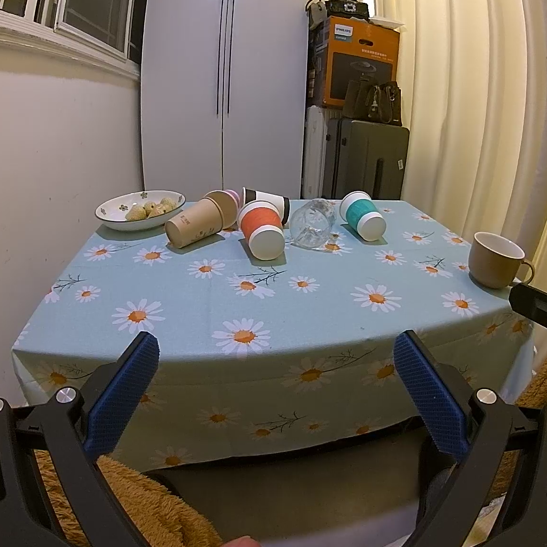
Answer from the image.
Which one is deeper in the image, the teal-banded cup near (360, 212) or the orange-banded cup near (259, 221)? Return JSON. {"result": "teal-banded cup"}
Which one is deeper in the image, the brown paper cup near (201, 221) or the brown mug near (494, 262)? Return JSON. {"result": "brown paper cup"}
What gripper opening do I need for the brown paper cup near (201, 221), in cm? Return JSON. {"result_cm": 5.9}
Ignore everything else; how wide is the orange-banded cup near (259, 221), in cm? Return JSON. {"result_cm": 6.3}
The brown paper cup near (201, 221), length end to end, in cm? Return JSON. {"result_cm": 10.3}
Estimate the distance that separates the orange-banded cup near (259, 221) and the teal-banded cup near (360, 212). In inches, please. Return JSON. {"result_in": 8.1}
